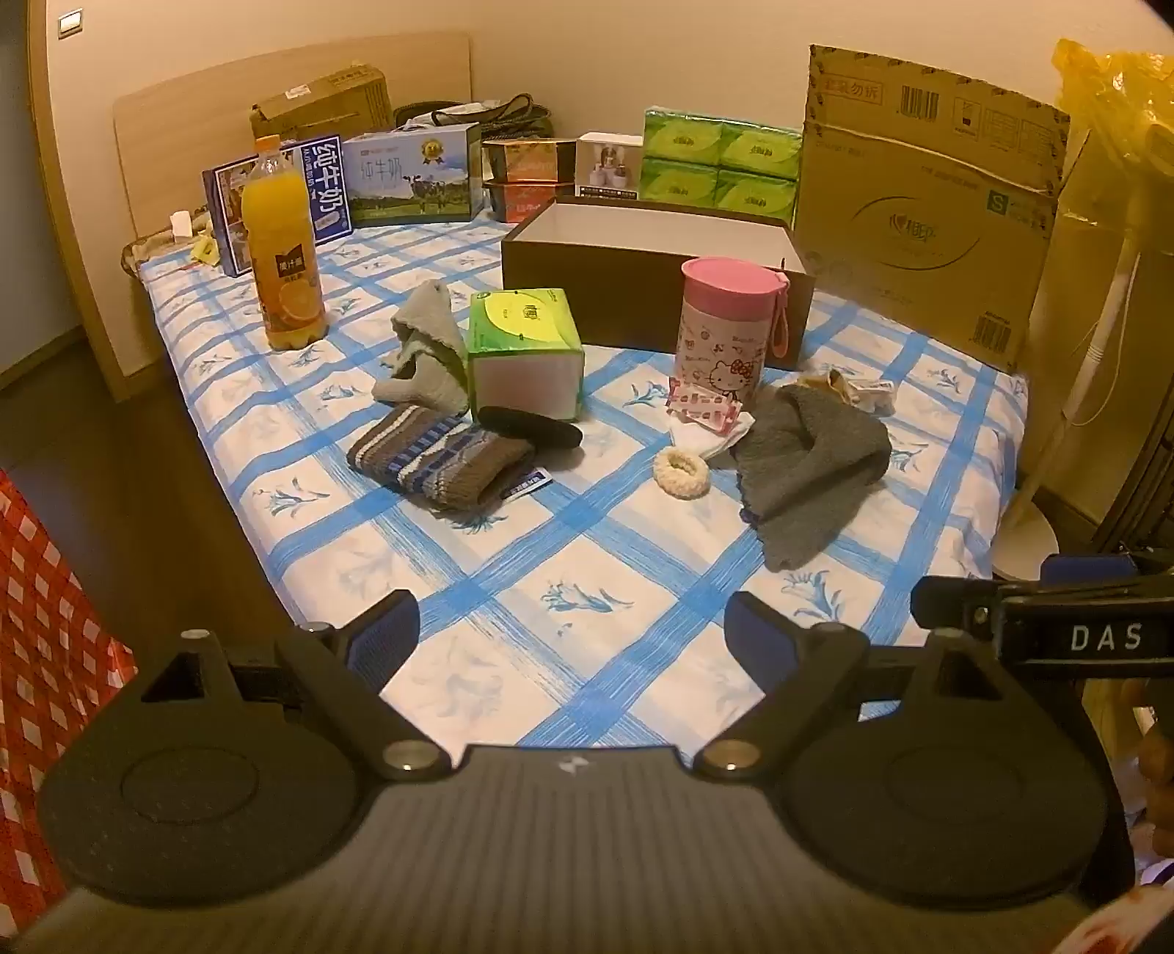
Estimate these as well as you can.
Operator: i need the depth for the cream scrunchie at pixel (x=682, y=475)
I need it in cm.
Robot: 42.7 cm
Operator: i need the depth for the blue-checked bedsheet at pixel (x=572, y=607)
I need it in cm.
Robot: 34.7 cm
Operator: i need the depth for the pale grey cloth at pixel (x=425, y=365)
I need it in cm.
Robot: 49.1 cm
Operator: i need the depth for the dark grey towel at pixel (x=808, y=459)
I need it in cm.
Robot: 38.4 cm
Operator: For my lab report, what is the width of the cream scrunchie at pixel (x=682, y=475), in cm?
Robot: 4.7 cm
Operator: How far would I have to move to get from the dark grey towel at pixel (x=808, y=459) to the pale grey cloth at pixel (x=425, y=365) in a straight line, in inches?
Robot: 13.5 in
